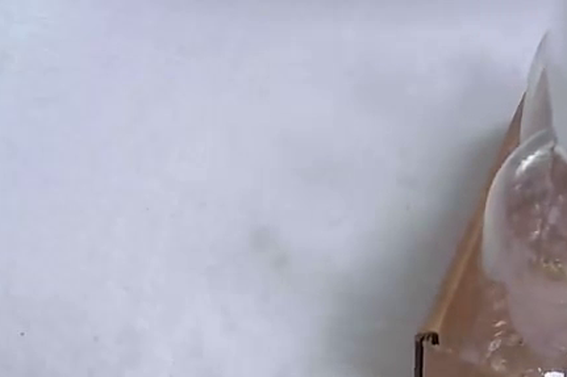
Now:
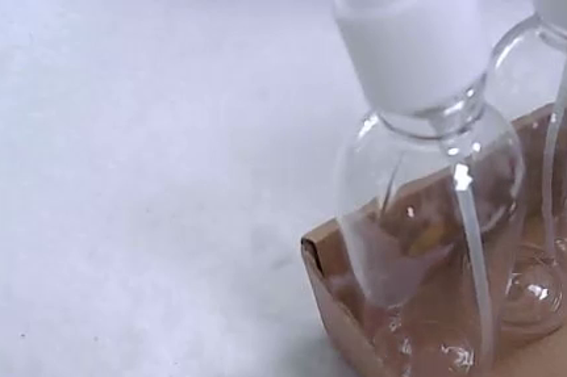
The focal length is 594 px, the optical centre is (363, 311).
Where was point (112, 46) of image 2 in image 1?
[112, 48]
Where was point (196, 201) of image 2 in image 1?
[196, 202]
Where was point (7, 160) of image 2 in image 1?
[6, 159]
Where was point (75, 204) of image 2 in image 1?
[75, 203]
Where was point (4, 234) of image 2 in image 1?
[3, 232]
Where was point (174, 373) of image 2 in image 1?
[174, 372]
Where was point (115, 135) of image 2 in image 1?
[115, 136]
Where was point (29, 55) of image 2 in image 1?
[29, 55]
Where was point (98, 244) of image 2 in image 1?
[97, 244]
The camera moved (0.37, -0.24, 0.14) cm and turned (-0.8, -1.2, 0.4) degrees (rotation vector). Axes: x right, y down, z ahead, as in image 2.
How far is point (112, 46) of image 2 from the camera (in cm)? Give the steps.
In image 1: (112, 48)
Lens distortion: small
Without the rotation = (112, 48) rotated by (0.8, 1.2, -0.4) degrees = (123, 42)
Shift in x = 123 − 112 = 11 px
Pixels from centre = 123 − 363 = -240 px
Depth = (focal length × move right − pixels from centre × move ahead) ÷ shift = (594 × 0.37 − (-240) × 0.14) ÷ 11 = (219.78 − (-33.6)) ÷ 11 = 253.38 ÷ 11 = 23.0 cm
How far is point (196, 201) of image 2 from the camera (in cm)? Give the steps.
In image 1: (196, 202)
Lens distortion: small
Without the rotation = (196, 202) rotated by (0.8, 1.2, -0.4) degrees = (208, 195)
Shift in x = 208 − 196 = 12 px
Pixels from centre = 208 − 363 = -155 px
Depth = (focal length × move right − pixels from centre × move ahead) ÷ shift = (594 × 0.37 − (-155) × 0.14) ÷ 12 = (219.78 − (-21.7)) ÷ 12 = 241.48 ÷ 12 = 20.1 cm
